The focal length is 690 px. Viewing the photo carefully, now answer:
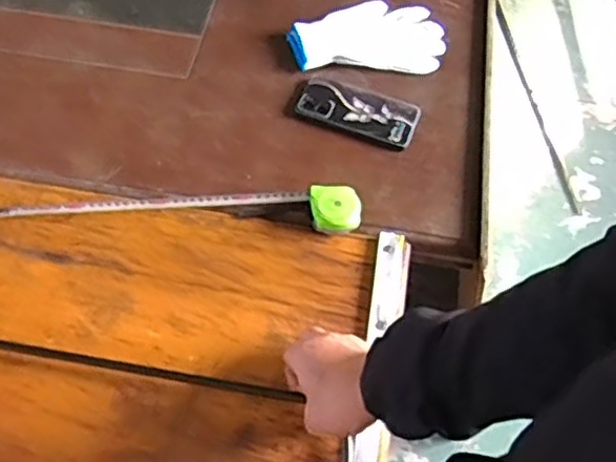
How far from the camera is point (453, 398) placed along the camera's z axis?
1.821 feet

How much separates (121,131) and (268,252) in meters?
0.26

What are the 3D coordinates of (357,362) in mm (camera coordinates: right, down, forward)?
(45, 119, 650)

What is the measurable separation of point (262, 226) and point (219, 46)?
0.29 meters

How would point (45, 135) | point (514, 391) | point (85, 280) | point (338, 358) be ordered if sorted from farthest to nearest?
point (45, 135) > point (85, 280) > point (338, 358) > point (514, 391)

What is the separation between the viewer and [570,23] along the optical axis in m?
2.07

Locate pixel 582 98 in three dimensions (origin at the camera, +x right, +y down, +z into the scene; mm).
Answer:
(779, -377, 1928)

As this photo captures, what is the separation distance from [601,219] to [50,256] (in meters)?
1.39

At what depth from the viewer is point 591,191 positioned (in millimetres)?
1778

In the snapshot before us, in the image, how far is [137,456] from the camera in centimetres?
71.0

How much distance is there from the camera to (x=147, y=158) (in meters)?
0.87

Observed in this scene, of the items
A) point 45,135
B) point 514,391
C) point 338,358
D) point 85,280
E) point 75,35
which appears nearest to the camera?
point 514,391

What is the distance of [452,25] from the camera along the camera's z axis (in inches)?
39.28

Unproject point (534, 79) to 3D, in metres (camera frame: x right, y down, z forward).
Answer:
(0.652, -0.438, 1.955)

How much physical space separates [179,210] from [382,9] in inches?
16.49

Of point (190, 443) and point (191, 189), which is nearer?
point (190, 443)

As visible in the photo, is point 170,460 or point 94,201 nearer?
point 170,460

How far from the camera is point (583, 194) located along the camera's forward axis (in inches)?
69.76

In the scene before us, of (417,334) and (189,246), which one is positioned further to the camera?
(189,246)

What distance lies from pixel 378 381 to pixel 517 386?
121mm

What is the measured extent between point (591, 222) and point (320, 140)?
108.1 centimetres

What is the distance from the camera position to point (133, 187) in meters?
0.85

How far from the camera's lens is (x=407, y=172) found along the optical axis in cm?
88.4
